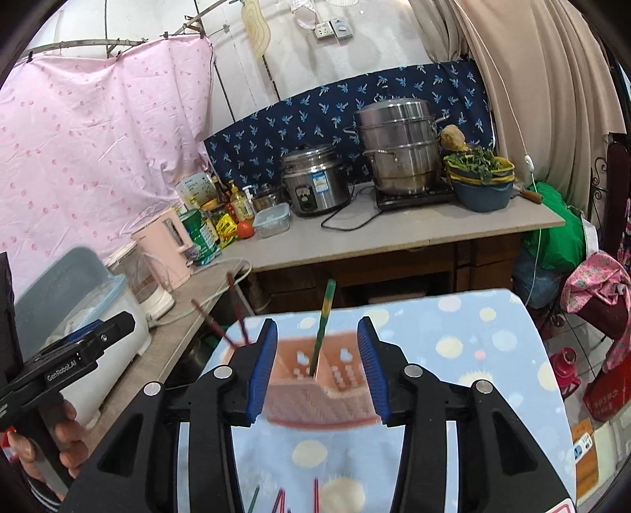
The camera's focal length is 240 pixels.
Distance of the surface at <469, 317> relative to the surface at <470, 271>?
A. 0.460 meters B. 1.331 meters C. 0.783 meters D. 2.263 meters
A
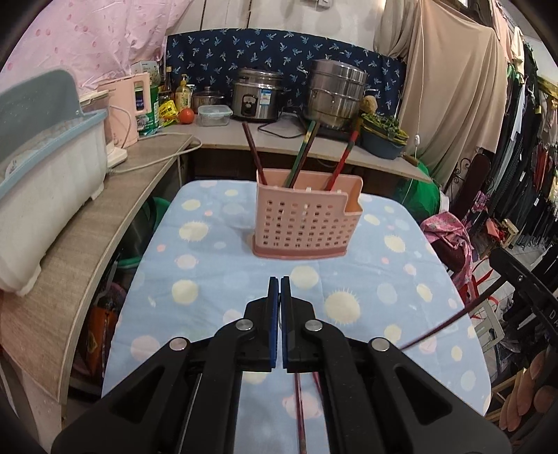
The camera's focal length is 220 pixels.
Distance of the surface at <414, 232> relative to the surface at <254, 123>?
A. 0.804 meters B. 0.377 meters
A
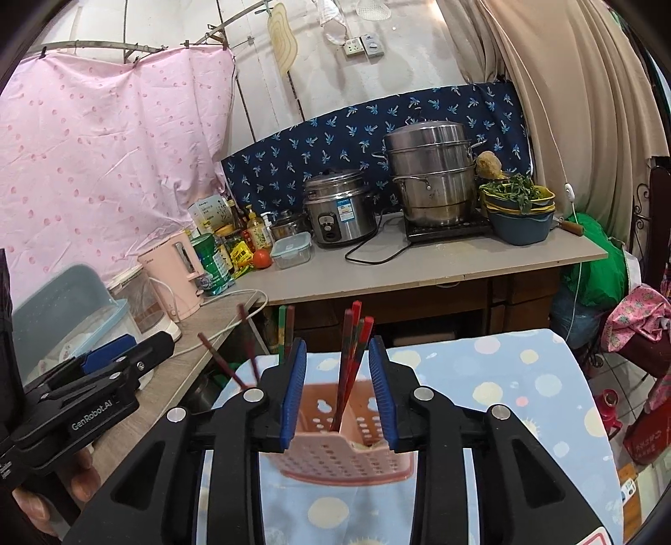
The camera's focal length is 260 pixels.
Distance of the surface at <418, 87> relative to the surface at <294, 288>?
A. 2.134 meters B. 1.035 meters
B
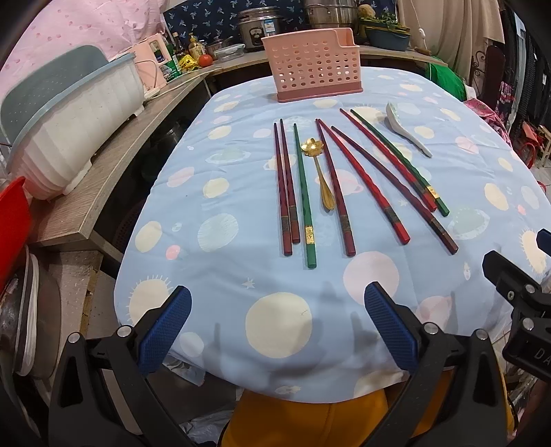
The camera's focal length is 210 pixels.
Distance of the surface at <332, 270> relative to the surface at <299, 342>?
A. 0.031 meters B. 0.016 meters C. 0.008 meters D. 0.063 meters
D
